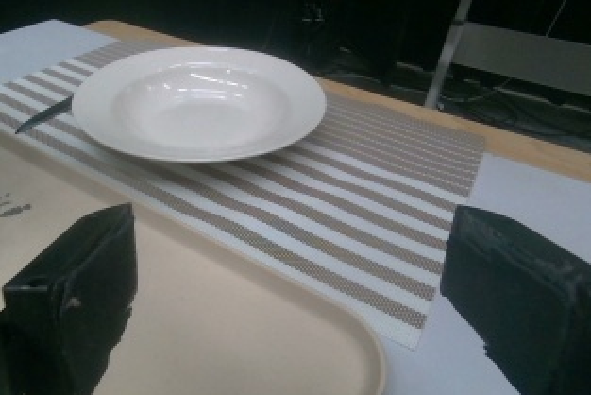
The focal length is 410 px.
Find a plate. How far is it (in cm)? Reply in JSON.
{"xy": [180, 104], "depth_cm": 39.5}
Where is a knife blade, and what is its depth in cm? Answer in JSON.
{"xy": [44, 116], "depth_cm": 38.1}
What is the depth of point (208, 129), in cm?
36.3
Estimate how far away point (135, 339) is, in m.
0.211
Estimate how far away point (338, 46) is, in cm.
212.6
